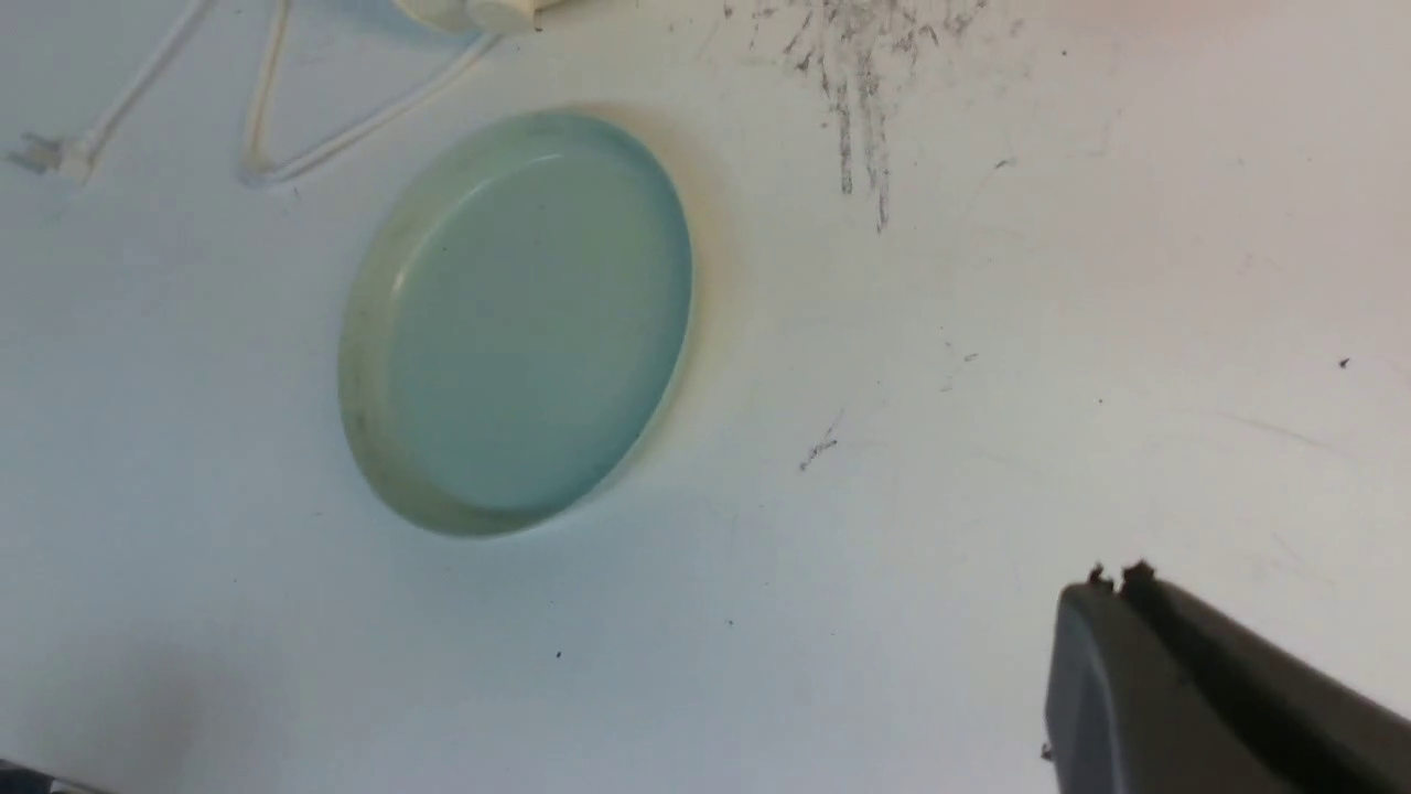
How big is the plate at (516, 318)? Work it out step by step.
Real span ≈ 19.2 cm
Opposite edges: (420, 525), (610, 123)
Apparent span = √((610 − 420)² + (525 − 123)²) = 445 px
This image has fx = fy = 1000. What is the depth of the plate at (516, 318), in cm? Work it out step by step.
Distance = focal length × real span / apparent span = 1000 × 19.2 / 445 = 43.1 cm
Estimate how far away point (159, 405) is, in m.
0.578
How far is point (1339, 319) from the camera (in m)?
0.294
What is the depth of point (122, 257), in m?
0.637
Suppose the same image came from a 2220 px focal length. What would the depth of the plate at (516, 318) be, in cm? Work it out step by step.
Distance = focal length × real span / apparent span = 2220 × 19.2 / 445 = 95.8 cm
